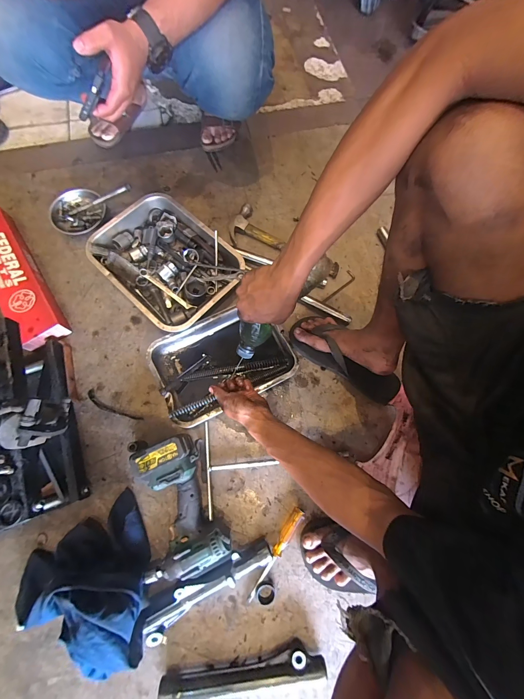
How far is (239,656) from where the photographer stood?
511mm

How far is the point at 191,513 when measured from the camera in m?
0.54

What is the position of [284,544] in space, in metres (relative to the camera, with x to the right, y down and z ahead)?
(0.044, 0.387, 0.549)

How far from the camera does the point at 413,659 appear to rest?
0.23 m

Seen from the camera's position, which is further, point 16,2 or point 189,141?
point 189,141

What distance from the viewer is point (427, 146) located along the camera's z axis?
222 millimetres

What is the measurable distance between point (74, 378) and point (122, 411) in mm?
148

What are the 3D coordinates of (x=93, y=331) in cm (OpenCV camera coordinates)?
(-42.0, -4.4, 68.8)

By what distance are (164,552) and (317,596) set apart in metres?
0.32

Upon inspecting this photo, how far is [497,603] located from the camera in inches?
7.02

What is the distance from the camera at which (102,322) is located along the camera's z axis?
0.70 metres

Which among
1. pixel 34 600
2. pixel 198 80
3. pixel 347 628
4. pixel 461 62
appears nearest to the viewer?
pixel 461 62

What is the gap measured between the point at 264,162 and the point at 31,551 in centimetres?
113.6

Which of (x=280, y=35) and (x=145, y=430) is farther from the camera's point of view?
(x=280, y=35)

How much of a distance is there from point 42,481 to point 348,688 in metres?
0.61

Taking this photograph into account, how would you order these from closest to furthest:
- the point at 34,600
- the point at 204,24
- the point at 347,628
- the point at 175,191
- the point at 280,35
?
the point at 347,628 → the point at 34,600 → the point at 204,24 → the point at 175,191 → the point at 280,35

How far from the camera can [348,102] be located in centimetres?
96.0

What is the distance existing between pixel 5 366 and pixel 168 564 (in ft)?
1.52

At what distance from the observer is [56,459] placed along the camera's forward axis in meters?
0.57

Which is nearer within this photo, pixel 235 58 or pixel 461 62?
pixel 461 62

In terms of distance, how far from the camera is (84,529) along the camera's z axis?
0.55m

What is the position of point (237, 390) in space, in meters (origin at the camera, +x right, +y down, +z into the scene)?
(-0.050, 0.083, 0.566)

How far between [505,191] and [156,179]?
2.982ft
